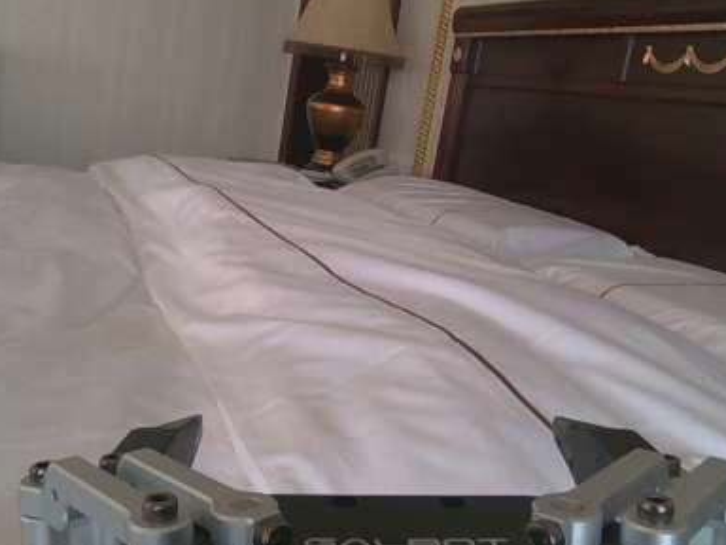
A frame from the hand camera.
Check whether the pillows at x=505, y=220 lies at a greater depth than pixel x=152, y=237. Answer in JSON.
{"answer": true}
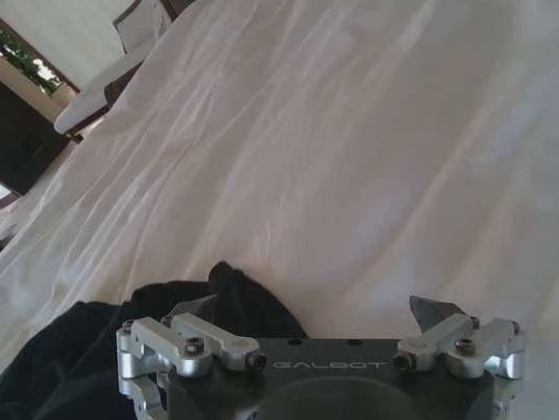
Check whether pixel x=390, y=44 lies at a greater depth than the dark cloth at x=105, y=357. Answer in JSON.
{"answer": true}
